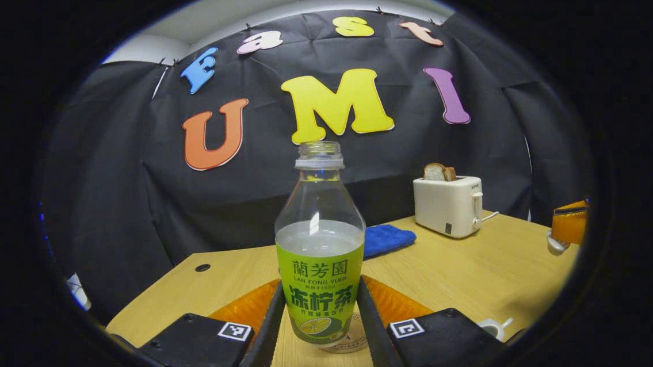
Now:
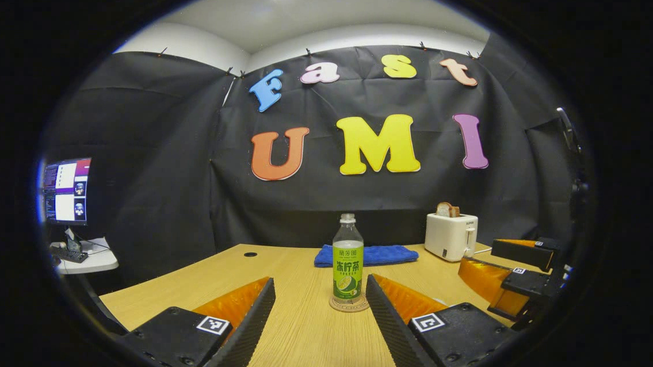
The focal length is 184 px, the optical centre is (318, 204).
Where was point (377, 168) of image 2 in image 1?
[339, 130]
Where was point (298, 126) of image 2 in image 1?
[235, 99]
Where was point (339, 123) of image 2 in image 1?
[284, 85]
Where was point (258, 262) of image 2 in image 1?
[213, 275]
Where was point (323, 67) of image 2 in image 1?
[263, 36]
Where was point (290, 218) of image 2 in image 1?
[241, 212]
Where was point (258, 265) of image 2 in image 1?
[214, 279]
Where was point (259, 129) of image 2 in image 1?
[190, 112]
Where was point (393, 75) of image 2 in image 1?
[347, 34]
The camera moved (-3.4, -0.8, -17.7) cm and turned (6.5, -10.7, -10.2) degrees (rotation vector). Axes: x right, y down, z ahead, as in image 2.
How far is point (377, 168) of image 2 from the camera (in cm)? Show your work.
Same point in image 1: (339, 130)
Lens distortion: too large to triangulate
Estimated depth ~ 71.3 cm
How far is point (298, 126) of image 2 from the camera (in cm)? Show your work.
Same point in image 1: (235, 99)
Lens distortion: too large to triangulate
Estimated depth ~ 82.9 cm
